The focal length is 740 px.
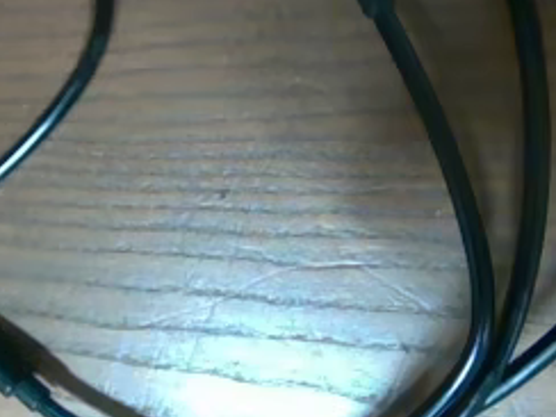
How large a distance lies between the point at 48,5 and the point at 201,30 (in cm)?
3.6

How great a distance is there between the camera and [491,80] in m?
0.151

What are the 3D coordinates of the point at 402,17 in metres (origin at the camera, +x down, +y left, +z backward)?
(-0.038, -0.024, -0.153)

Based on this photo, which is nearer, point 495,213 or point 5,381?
point 495,213

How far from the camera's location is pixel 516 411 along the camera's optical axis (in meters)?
0.158

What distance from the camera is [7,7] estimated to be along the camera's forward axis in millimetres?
167

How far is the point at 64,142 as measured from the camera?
0.554 ft

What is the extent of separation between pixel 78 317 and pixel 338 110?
0.256 ft

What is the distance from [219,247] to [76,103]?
46mm

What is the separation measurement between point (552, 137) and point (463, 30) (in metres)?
0.027

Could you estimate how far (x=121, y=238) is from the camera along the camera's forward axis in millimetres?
169

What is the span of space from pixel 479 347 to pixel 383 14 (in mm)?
70

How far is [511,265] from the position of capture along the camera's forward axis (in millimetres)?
155

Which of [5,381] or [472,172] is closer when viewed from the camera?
[472,172]

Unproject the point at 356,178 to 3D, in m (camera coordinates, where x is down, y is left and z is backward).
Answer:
(-0.006, -0.016, -0.158)

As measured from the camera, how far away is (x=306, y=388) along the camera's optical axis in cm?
16.6

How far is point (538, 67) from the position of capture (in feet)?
0.486

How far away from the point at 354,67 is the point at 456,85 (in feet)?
0.068

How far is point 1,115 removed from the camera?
171 mm

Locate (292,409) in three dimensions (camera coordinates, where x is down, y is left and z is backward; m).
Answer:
(0.046, -0.003, -0.167)
